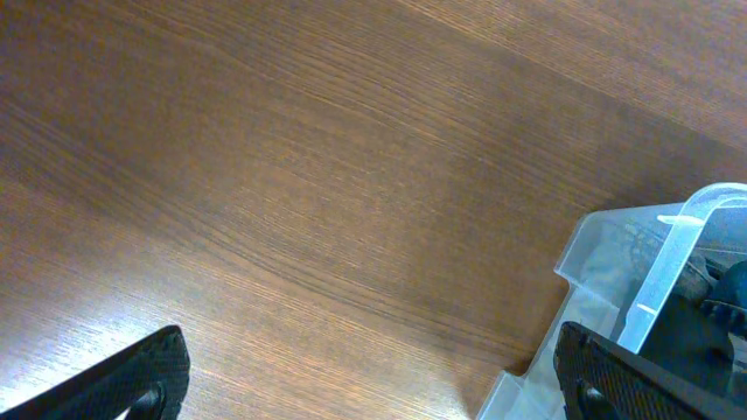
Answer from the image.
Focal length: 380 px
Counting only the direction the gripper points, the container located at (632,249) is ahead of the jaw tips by 16 cm.
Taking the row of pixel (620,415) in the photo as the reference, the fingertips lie above it.
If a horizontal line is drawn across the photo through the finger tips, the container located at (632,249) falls above it.
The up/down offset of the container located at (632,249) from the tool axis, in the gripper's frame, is 7 cm down.
